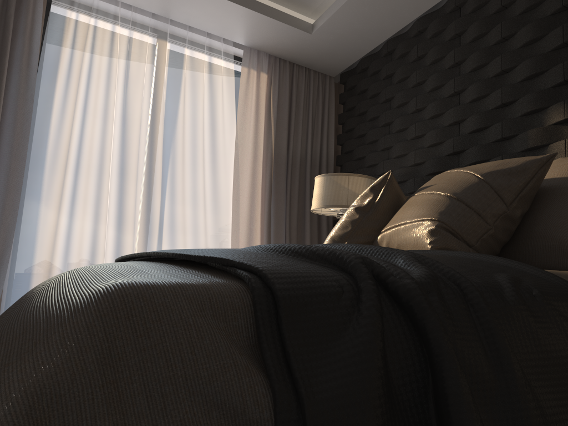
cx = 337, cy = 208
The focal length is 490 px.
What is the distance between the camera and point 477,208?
61.6 inches

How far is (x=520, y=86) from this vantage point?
269cm

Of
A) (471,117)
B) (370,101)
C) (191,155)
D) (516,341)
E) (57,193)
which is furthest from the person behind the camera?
(370,101)

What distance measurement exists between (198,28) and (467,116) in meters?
2.28

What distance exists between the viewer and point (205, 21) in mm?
3792

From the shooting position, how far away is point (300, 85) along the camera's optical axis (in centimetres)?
452

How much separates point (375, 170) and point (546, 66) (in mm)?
1671

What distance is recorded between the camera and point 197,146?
12.6 feet

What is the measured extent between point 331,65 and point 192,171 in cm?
162

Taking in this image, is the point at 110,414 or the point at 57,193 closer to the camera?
the point at 110,414

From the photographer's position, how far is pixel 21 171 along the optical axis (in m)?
3.07

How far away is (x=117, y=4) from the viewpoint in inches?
140

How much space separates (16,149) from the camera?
305cm

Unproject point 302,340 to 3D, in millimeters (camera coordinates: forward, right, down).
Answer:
(518, -38, 141)

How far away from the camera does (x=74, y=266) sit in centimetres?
326

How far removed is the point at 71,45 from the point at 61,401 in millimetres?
3628

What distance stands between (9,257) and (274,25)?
96.0 inches

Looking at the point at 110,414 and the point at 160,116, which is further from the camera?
the point at 160,116

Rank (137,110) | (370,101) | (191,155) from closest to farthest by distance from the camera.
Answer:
1. (137,110)
2. (191,155)
3. (370,101)

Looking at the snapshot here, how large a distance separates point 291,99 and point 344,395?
4135 mm

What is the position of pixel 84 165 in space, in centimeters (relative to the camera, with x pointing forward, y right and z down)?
(333, -173, -29)

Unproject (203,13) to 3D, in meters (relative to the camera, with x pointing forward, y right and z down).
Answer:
(3.67, -1.01, -1.47)
